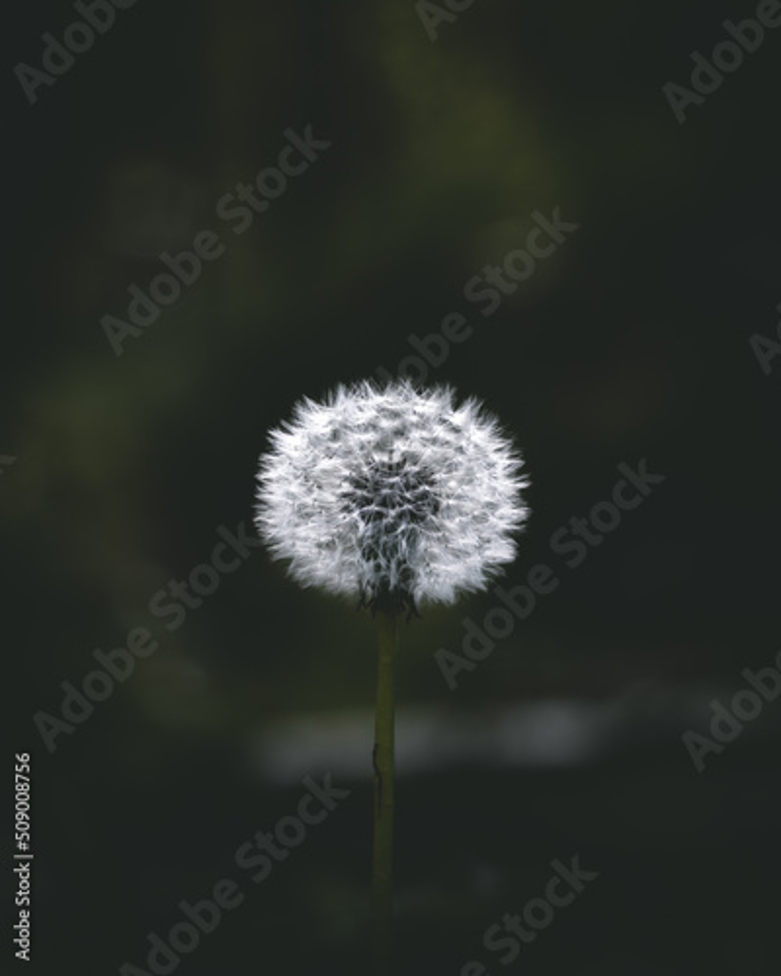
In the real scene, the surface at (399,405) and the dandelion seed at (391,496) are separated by 0.019 metres, point to point.
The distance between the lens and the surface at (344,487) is 0.286 metres.
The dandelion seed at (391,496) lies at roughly 0.283 metres from the camera.
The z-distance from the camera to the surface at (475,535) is 0.290 metres.
